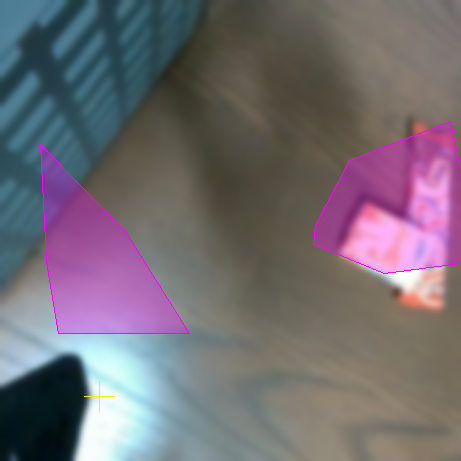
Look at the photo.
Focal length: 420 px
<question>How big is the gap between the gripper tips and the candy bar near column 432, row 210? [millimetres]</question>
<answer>343 mm</answer>
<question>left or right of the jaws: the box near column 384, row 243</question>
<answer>right</answer>
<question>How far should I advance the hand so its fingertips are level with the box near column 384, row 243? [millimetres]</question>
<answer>260 mm</answer>
